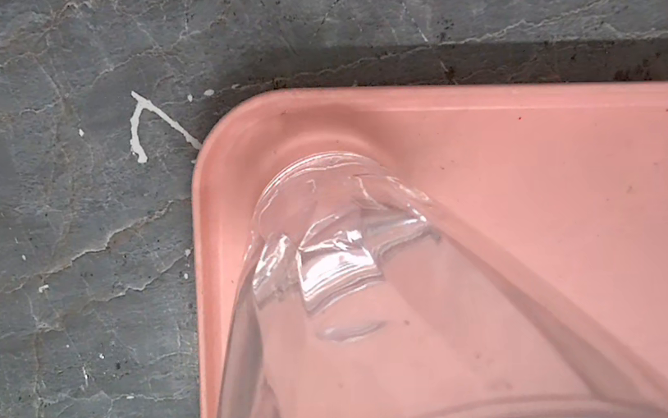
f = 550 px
What's the distance from my viewpoint to the point at (245, 58), in meters?
Answer:
0.193 m
What's the distance from my viewpoint to the point at (589, 82), in meters?
Answer:
0.215 m
What's the distance from my viewpoint to the point at (593, 165), in meters?
Answer:
0.222 m
What's the distance from my viewpoint to the point at (35, 11), in meters?
Answer:
0.177 m
What's the distance from my viewpoint to the point at (160, 246), in meters?
Answer:
0.212 m
What's the distance from my viewpoint to the point at (154, 317), in meters?
Answer:
0.221 m
does the point at (106, 196) exceed 0.49 m in distance from the camera
(yes/no)
Answer:
no
Calculate the distance from the point at (35, 11) to the point at (154, 317). Answer in meters.
Answer:
0.120 m
